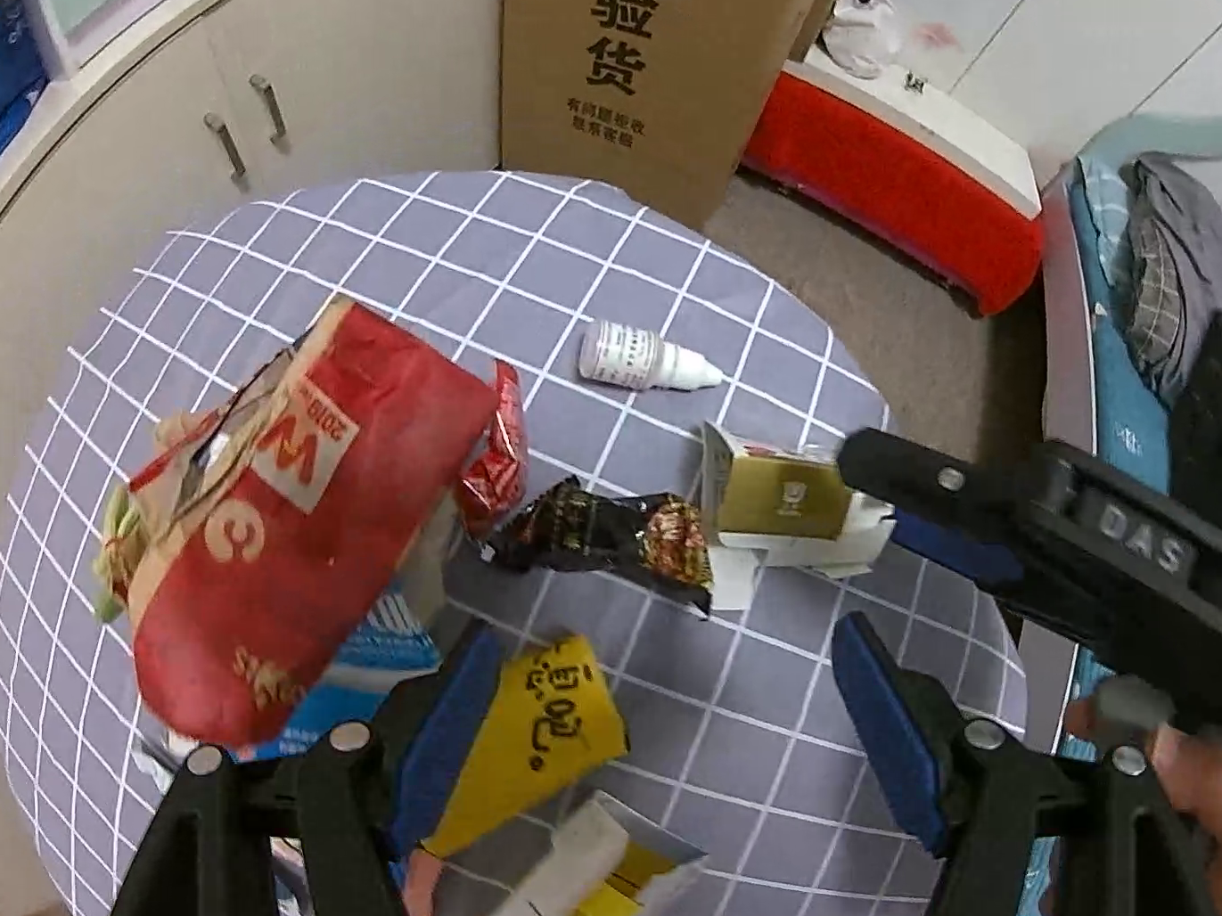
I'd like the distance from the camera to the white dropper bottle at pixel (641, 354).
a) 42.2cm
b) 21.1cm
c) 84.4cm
b
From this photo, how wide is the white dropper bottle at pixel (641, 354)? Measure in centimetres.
2.3cm
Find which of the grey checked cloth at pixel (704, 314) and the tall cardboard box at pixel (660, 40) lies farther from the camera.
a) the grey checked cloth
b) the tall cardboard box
b
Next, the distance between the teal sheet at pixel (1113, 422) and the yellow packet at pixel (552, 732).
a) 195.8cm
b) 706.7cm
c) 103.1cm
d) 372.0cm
c
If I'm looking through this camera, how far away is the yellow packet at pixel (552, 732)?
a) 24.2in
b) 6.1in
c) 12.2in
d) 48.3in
b
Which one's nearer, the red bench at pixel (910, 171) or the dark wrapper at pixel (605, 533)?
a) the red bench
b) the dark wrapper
b
